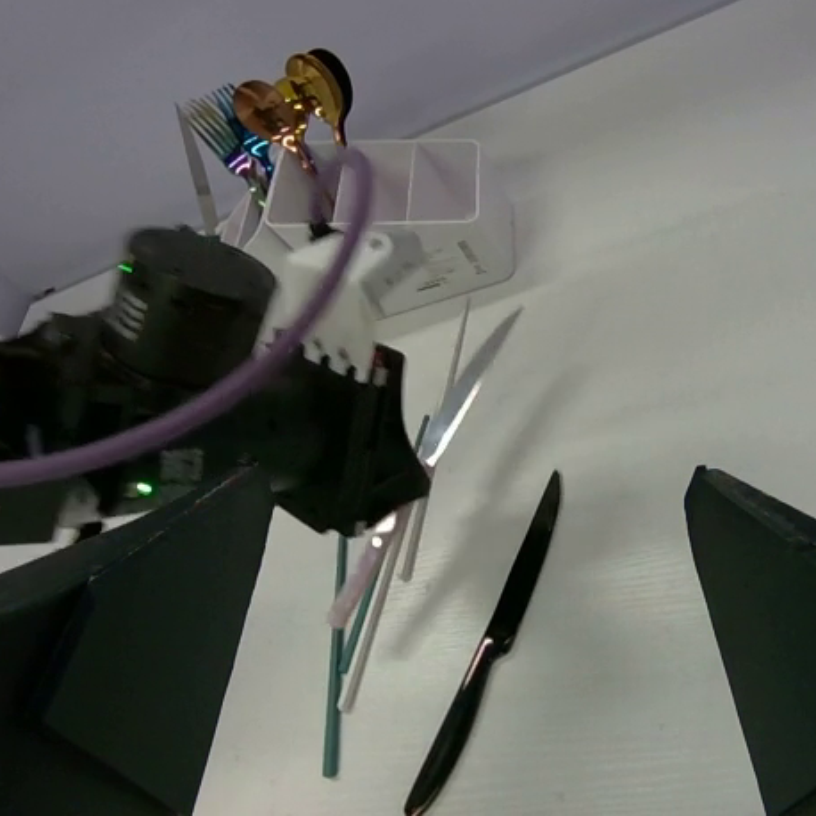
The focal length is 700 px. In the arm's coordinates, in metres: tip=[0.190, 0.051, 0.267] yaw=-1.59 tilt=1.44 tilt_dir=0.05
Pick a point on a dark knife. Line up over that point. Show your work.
Dark knife: at (501, 633)
Spot straight below the gripper: (712, 686)
Error right in the picture ≈ -0.115 m
Error up in the picture ≈ 0.037 m
Picture right, in the arm's axes = (cos(yaw), sin(yaw)) = (cos(-1.59), sin(-1.59)) = (-0.019, -1.000)
Picture up, in the arm's axes = (-sin(yaw), cos(yaw)) = (1.000, -0.019)
Move = error right * picture right + error up * picture up = -0.115 * (-0.019, -1.000) + 0.037 * (1.000, -0.019) = (0.039, 0.114) m
Target = tip + move = (0.190, 0.051) + (0.039, 0.114) = (0.229, 0.165) m
Length of the move = sqrt(0.039^2 + 0.114^2) = 0.120 m
Lined up before moving (within 0.02 m)? 0.120 >= 0.02, so no
